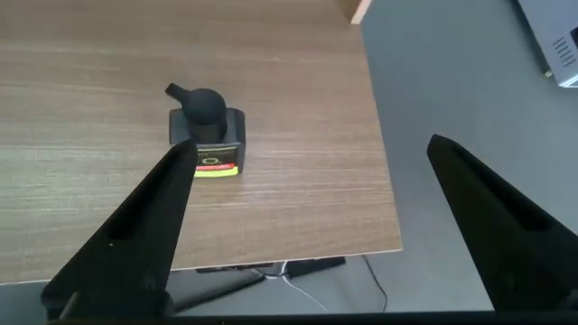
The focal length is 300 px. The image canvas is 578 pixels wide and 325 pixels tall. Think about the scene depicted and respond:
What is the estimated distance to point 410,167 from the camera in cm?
117.6

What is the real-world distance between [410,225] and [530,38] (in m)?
1.195

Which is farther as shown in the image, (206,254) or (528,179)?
(528,179)

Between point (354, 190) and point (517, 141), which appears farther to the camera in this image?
point (517, 141)

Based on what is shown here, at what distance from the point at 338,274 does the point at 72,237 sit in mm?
899

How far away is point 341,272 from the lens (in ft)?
3.405

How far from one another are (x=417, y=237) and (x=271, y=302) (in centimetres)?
58.9

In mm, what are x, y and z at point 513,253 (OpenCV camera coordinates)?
(58, 24, 74)

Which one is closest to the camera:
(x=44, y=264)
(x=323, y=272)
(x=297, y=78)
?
(x=44, y=264)

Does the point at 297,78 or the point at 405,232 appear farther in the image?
the point at 405,232

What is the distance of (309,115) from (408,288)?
37.22 inches

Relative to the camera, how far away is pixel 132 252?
0.072 m

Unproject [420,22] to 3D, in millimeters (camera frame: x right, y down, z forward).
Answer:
(635, -657, 1390)

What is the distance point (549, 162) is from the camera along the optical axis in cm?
129.2

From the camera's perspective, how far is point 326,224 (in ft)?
1.137

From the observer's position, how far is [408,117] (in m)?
1.236

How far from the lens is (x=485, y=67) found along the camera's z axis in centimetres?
137.2

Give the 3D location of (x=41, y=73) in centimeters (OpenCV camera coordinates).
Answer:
(-27.6, -9.8, 33.2)

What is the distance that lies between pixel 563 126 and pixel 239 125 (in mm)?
1723

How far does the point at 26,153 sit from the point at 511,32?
1.911 metres

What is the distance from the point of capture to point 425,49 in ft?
4.438

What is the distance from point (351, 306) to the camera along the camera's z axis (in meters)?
1.015

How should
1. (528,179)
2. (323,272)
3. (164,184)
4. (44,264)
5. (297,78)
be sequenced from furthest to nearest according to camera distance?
1. (528,179)
2. (323,272)
3. (297,78)
4. (44,264)
5. (164,184)
